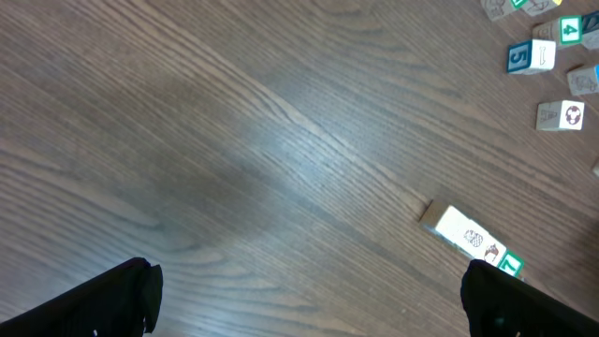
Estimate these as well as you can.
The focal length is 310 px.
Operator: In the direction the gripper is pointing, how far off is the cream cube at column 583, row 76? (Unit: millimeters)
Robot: 293 mm or so.
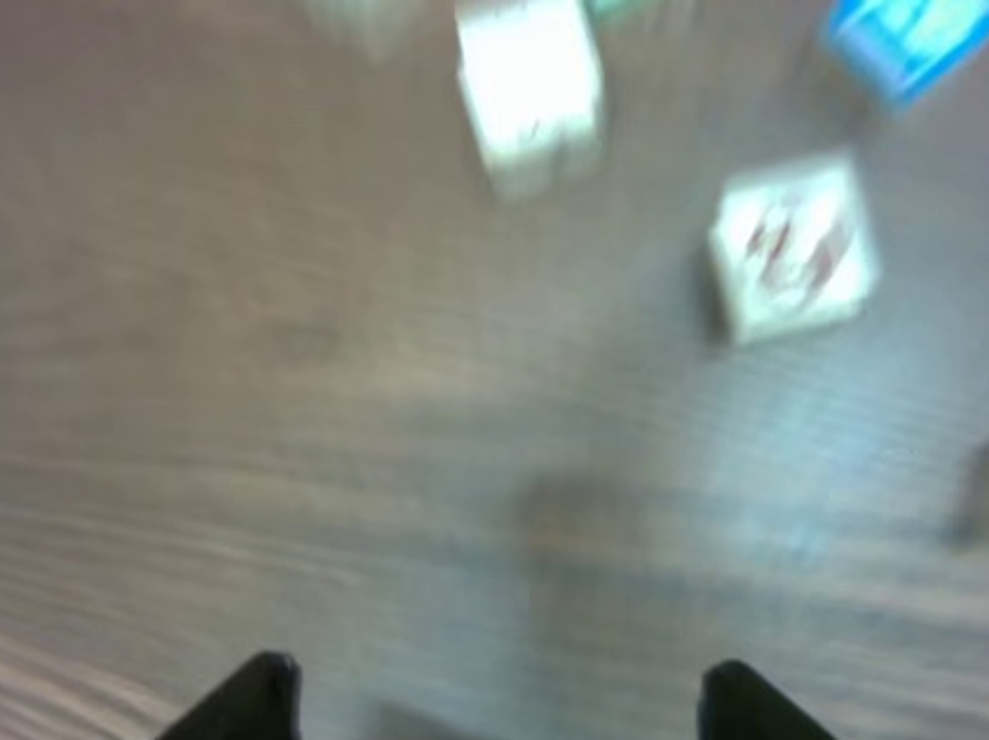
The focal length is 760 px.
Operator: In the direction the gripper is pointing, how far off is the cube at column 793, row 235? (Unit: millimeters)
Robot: 109 mm or so.
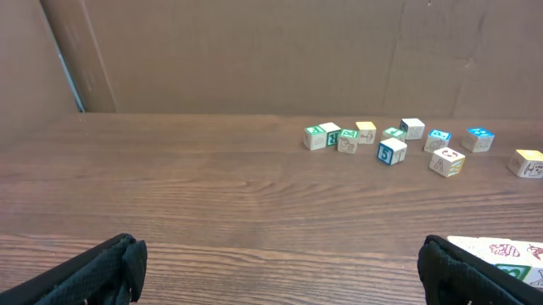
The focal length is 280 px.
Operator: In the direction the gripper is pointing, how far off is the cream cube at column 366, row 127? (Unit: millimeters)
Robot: 383 mm or so.
